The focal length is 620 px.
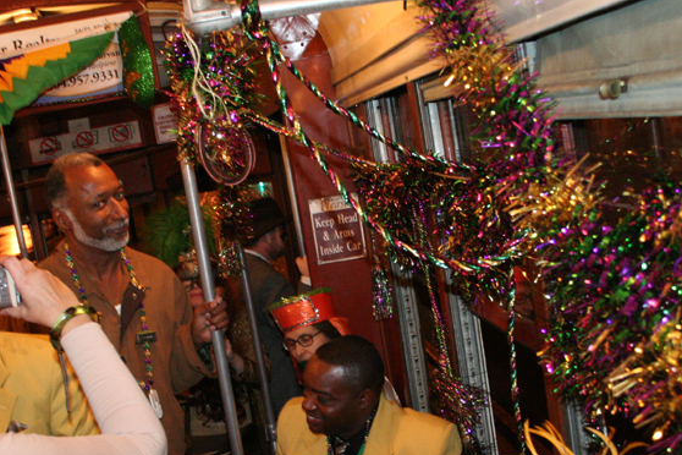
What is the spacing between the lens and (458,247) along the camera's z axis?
1.75 metres

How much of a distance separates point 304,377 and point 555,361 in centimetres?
120

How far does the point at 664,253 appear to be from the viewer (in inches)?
36.4

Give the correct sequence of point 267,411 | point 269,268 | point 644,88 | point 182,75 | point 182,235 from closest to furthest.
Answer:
point 644,88 < point 182,75 < point 267,411 < point 269,268 < point 182,235

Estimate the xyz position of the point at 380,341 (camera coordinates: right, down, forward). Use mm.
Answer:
(275, 807, 4388)

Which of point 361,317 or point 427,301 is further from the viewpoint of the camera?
point 361,317

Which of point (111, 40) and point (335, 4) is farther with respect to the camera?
point (111, 40)

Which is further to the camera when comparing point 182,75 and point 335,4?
point 182,75

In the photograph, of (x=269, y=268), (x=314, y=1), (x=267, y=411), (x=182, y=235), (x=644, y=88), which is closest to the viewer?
(x=644, y=88)

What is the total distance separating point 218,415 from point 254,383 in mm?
349

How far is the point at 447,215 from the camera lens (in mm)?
1770

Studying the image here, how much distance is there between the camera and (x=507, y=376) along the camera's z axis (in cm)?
263

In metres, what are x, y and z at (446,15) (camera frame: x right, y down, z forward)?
(0.23, -0.47, 1.41)

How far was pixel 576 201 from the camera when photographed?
109cm

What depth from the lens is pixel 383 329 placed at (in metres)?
4.32

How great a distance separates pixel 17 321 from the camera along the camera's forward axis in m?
4.42

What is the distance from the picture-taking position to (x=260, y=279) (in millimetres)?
3876

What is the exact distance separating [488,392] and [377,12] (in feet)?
5.85

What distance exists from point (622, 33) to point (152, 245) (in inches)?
165

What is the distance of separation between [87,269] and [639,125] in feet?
7.85

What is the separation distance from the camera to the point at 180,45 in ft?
6.38

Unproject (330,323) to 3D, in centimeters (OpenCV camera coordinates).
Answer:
(-5, 48, 308)

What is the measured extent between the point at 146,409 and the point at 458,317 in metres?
1.89
